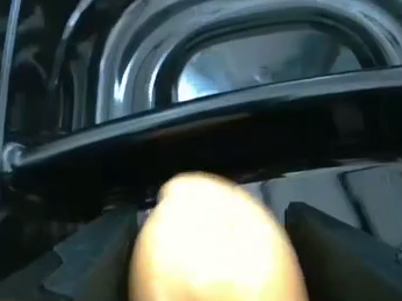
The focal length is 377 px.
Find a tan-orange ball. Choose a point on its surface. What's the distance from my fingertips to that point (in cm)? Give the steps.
Where the fingertips would meet: at (215, 222), depth: about 11.0 cm
Tan-orange ball: at (212, 269), depth: about 8.0 cm
Ahead = object depth - fingertip depth = 8.0 - 11.0 = -3.0 cm
Right of the fingertips: about -0.3 cm
Down from the fingertips: about 0.5 cm
Distance = sqrt(ahead^2 + right^2 + down^2) = sqrt((-3.0)^2 + (-0.3)^2 + 0.5^2) = 3.1 cm
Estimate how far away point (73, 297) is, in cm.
6.0
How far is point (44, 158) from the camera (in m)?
0.095
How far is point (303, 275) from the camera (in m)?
0.097
